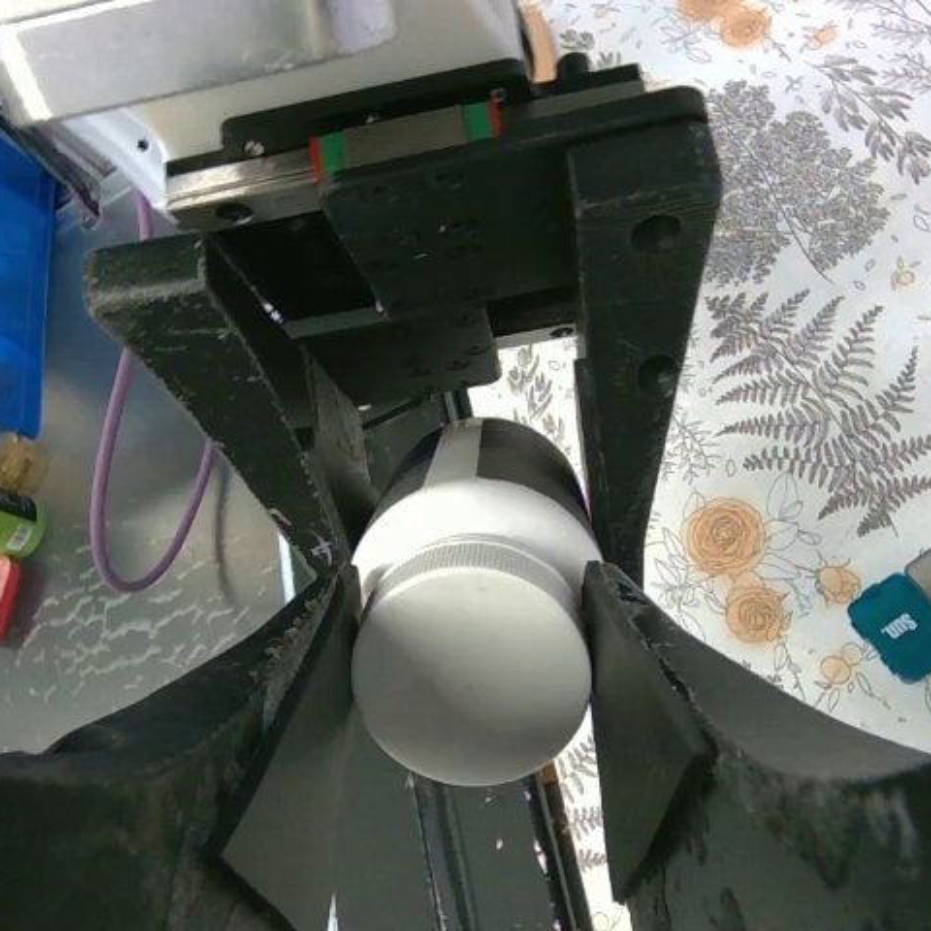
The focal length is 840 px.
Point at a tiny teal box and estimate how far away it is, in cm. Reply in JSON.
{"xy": [900, 621], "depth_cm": 34.5}
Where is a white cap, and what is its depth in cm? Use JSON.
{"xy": [472, 654], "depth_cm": 13.1}
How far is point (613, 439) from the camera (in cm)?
16.1
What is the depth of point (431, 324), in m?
0.180
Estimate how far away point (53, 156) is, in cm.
74.3
